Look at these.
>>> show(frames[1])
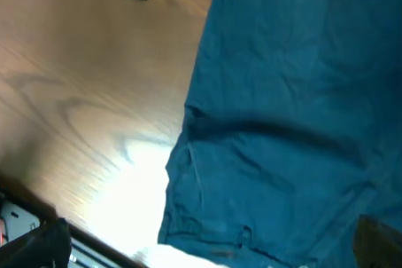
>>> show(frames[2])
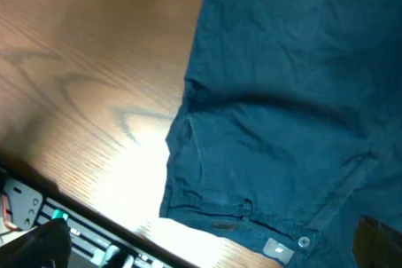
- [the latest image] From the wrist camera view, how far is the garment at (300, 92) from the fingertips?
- About 0.339 metres.
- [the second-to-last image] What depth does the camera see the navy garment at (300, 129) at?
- About 0.396 metres.
